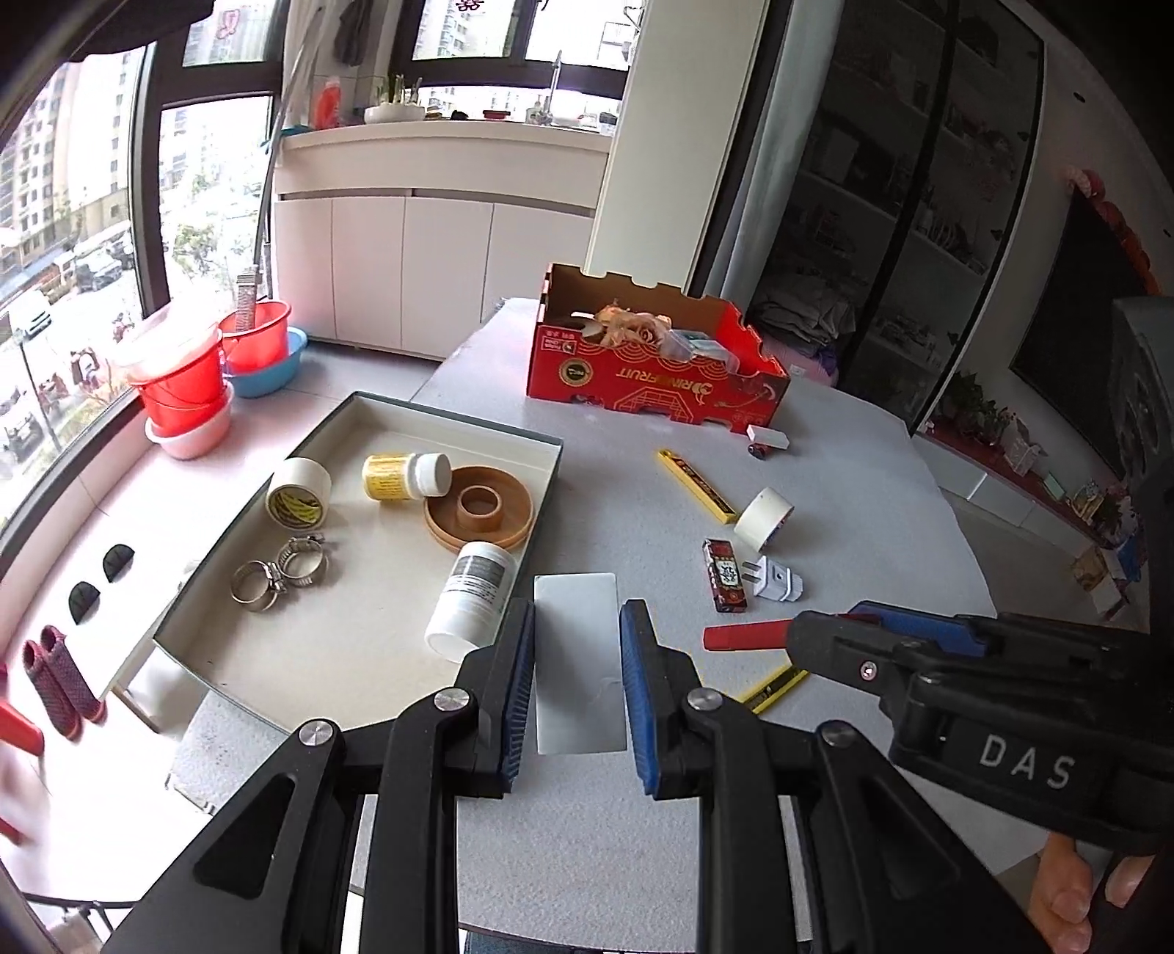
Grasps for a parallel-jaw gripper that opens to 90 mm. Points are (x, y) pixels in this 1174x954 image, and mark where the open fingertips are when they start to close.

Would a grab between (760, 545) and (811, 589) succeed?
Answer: No

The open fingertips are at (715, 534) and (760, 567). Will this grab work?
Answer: No

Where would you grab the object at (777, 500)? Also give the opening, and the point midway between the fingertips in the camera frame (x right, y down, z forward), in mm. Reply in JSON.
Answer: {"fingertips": [[730, 505], [786, 550]], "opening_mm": 63, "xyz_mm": [157, 22, 366]}

